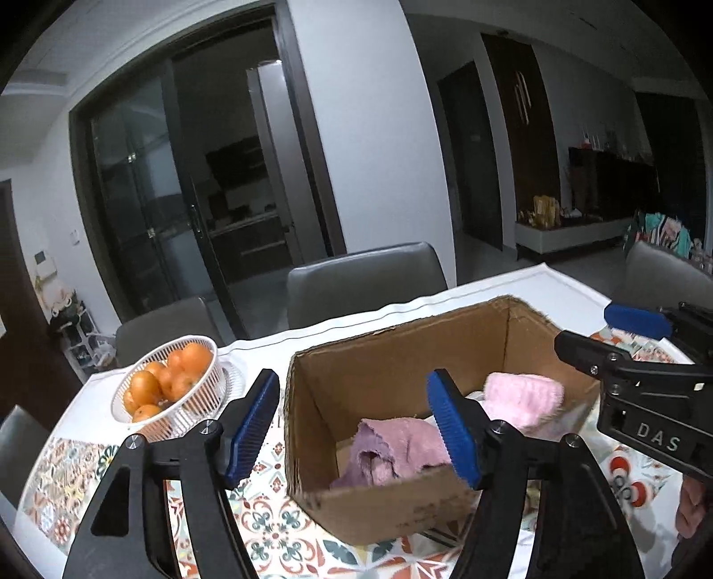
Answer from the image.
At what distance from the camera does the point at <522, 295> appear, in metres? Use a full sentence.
The range from the camera to the point at <522, 295> is 0.514 m.

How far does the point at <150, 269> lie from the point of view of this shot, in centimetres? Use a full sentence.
Relative to the camera, the point at <150, 269> sits at a depth of 137.1 cm.

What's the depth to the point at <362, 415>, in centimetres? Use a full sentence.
From where the picture was taken, the point at <362, 415> is about 29.4 cm away.

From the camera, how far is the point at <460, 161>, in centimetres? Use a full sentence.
The camera is separated from the point at <460, 161> by 289.9 cm.

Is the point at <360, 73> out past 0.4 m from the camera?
yep

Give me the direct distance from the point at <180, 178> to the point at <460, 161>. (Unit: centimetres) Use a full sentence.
Between the point at <180, 178> and the point at <460, 161>, the distance is 306.0 cm.

